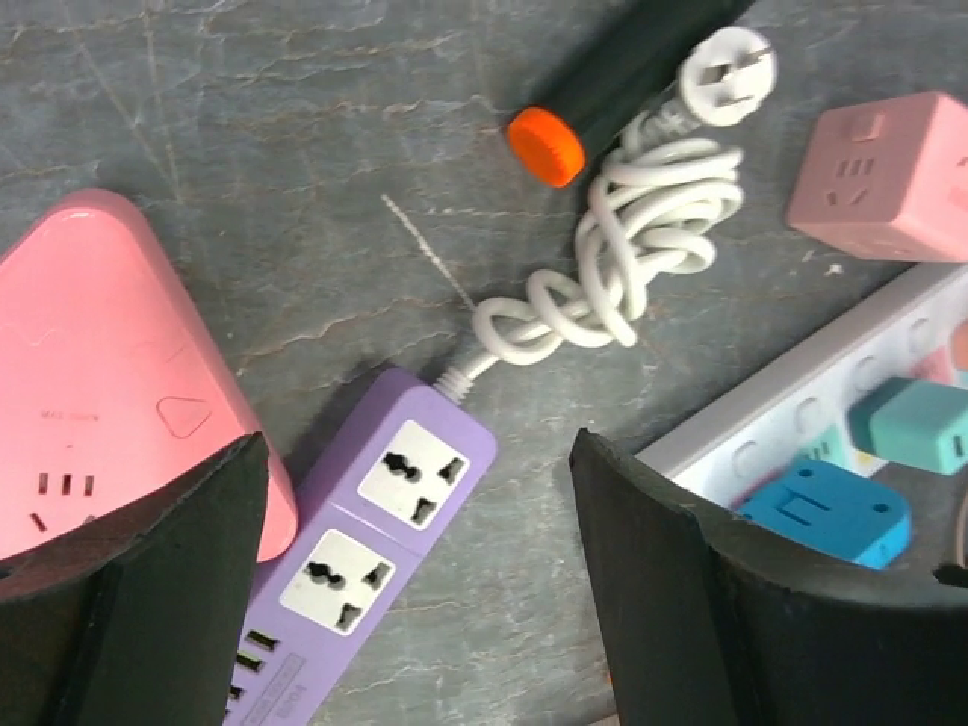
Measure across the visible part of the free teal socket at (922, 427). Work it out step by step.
True size ≈ 4.2 cm
Edges: (914, 466), (933, 383)
Apparent size = √((933 − 914)² + (466 − 383)²) = 85 px
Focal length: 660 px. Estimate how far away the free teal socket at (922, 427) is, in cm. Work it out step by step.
Distance = focal length × true size ÷ apparent size = 660 × 4.2 ÷ 85 = 32.6 cm
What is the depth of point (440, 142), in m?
0.260
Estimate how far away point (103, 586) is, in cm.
7.3
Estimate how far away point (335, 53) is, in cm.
23.9
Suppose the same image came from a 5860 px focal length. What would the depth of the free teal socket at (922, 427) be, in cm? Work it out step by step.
Distance = focal length × true size ÷ apparent size = 5860 × 4.2 ÷ 85 = 289.6 cm
